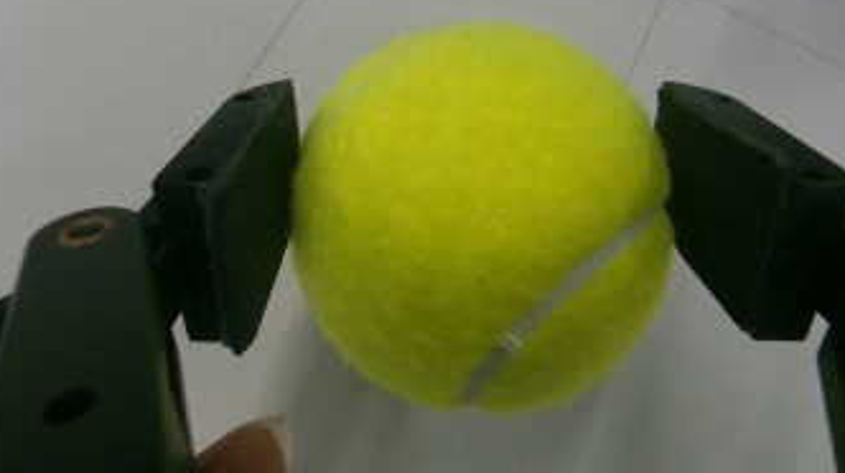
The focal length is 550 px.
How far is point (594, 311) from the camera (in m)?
0.07
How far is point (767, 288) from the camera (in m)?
0.08
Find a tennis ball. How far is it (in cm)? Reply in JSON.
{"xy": [482, 240], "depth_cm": 6.4}
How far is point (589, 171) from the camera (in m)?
0.07
